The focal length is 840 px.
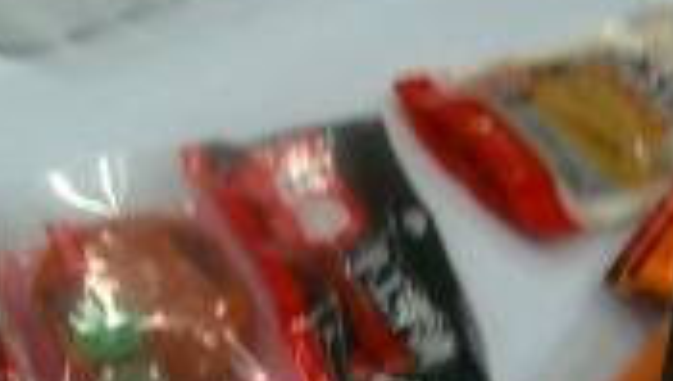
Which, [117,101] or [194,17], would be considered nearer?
[117,101]

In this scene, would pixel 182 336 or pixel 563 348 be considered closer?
pixel 182 336

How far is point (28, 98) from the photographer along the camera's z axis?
0.988 ft

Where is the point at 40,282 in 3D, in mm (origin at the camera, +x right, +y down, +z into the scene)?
(-80, 25, 217)

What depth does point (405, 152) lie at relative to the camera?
1.045 ft

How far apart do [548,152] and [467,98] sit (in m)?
0.037

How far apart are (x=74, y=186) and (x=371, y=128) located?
0.102 meters

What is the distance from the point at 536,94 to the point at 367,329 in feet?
0.432

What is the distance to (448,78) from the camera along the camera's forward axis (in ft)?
1.102

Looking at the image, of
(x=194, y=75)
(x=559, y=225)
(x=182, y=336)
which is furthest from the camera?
(x=194, y=75)

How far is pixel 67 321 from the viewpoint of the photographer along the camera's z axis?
0.682ft

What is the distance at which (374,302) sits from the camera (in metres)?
0.243

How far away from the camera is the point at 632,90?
1.128 ft

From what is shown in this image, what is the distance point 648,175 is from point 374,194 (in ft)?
0.357

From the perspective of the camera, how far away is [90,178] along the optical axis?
27.8 centimetres

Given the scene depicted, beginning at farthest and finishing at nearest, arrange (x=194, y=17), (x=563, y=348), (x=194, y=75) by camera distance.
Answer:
1. (x=194, y=17)
2. (x=194, y=75)
3. (x=563, y=348)

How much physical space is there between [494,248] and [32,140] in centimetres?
16.4

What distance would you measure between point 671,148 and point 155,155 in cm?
19.1

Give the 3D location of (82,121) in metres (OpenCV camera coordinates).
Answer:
(-0.093, -0.025, 0.298)

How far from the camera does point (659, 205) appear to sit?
29.4cm

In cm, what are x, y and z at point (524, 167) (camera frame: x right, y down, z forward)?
(6.3, -0.8, 29.3)

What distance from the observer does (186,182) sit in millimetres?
271

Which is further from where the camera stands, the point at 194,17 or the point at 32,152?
the point at 194,17
